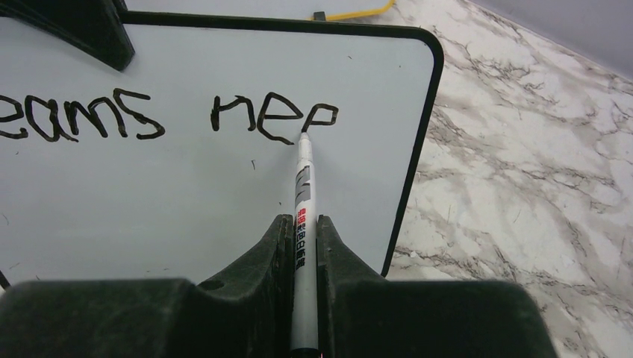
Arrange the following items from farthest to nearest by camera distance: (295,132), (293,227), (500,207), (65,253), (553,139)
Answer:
(553,139) > (500,207) > (65,253) > (295,132) > (293,227)

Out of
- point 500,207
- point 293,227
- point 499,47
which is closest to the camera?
point 293,227

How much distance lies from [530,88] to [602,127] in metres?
0.107

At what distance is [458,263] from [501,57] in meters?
0.306

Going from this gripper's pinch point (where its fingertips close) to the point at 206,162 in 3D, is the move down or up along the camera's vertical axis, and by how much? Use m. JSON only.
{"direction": "up", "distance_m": 0.031}

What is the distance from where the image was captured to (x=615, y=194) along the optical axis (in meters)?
0.393

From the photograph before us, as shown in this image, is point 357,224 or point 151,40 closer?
point 151,40

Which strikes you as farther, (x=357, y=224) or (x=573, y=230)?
(x=573, y=230)

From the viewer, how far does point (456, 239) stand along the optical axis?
34.3 cm

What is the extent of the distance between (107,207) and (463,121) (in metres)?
0.380

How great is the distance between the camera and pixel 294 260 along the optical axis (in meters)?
0.118

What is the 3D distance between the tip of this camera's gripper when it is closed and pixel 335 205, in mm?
83

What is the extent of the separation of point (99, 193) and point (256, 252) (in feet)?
0.524

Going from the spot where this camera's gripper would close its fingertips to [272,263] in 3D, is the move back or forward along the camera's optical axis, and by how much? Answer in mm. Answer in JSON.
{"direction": "back", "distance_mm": 60}

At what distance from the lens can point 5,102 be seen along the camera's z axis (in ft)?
0.544

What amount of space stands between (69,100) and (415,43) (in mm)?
187

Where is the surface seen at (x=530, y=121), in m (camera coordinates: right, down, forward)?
(0.275, -0.079, 0.415)

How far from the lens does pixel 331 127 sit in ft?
0.640

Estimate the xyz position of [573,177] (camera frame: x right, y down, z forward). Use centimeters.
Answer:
(31.5, -0.6, 39.3)

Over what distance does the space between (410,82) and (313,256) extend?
0.396ft

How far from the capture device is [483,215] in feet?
1.171

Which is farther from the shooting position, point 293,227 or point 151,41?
point 151,41

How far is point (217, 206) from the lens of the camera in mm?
218

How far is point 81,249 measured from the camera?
228 mm

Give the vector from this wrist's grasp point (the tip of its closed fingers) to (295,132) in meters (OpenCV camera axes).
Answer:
(-0.008, -0.049, 0.045)

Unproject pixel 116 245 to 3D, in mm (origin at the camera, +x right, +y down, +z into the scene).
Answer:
(-144, 45, 228)

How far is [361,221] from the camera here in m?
0.243
